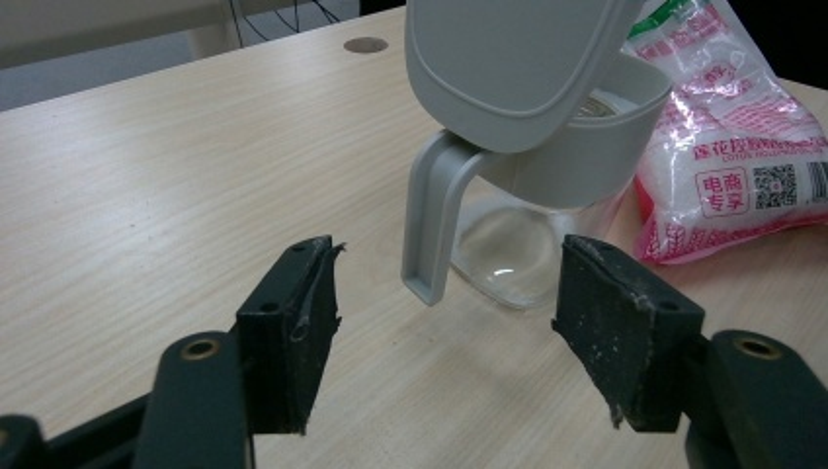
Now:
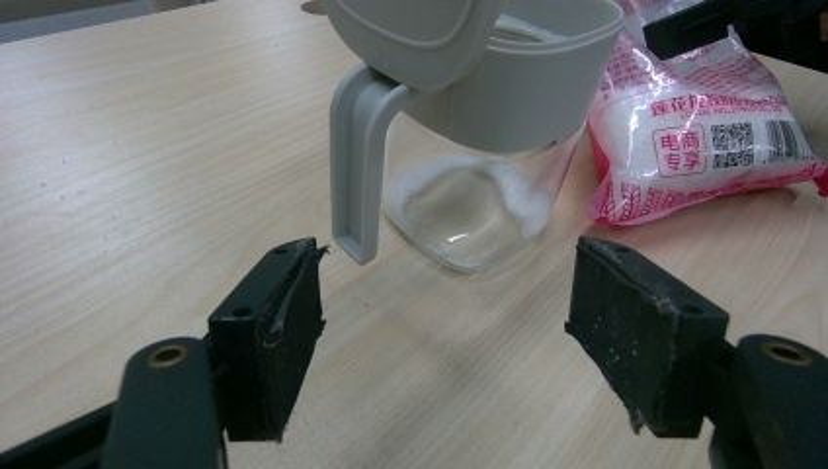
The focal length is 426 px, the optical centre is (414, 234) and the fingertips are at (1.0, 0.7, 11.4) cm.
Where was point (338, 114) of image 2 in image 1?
[417, 175]
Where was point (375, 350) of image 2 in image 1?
[443, 384]
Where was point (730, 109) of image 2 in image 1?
[771, 152]
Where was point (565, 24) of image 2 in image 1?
[628, 89]
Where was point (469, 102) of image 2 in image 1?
[536, 165]
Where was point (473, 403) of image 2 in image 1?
[536, 435]
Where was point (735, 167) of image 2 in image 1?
[777, 207]
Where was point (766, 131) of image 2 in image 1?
[808, 173]
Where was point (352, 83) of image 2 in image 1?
[432, 147]
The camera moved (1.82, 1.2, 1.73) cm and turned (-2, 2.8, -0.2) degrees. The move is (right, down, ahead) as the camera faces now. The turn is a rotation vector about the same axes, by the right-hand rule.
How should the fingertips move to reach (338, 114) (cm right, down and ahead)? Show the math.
In image 1: (417, 175)
Lens distortion: small
Corrected for the turn = (417, 175) rotated by (2, -2.8, 0.2) degrees = (396, 160)
Shift in x = 396 − 338 = 58 px
Pixels from centre = 396 − 414 = -18 px
Depth = (focal length × move right − pixels from centre × move ahead) ÷ shift = (426 × 1.82 − (-18) × 1.73) ÷ 58 = (775.32 − (-31.14)) ÷ 58 = 806.46 ÷ 58 = 13.9 cm
Right of the camera = (x − centre x) × depth ÷ focal length = (338 − 414) × 13.9 ÷ 426 = -2.5 cm
Down from the camera = (y − centre y) × depth ÷ focal length = (114 − 234) × 13.9 ÷ 426 = -3.9 cm
From the fingertips = (right, down, depth) − fingertips = (-2.5, -3.9, 13.9) − (1.0, 0.7, 11.4) = (-3.5, -4.6, 2.5) cm
Is that point where the fingertips would close? no
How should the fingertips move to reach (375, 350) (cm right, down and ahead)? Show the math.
In image 1: (443, 384)
Lens distortion: small
Corrected for the turn = (443, 384) rotated by (2, -2.8, 0.2) degrees = (421, 367)
Shift in x = 421 − 375 = 46 px
Pixels from centre = 421 − 414 = 7 px
Depth = (focal length × move right − pixels from centre × move ahead) ÷ shift = (426 × 1.82 − 7 × 1.73) ÷ 46 = (775.32 − 12.11) ÷ 46 = 763.21 ÷ 46 = 16.6 cm
Right of the camera = (x − centre x) × depth ÷ focal length = (375 − 414) × 16.6 ÷ 426 = -1.5 cm
Down from the camera = (y − centre y) × depth ÷ focal length = (350 − 234) × 16.6 ÷ 426 = 4.5 cm
From the fingertips = (right, down, depth) − fingertips = (-1.5, 4.5, 16.6) − (1.0, 0.7, 11.4) = (-2.5, 3.8, 5.2) cm
Is that point where the fingertips would close? no
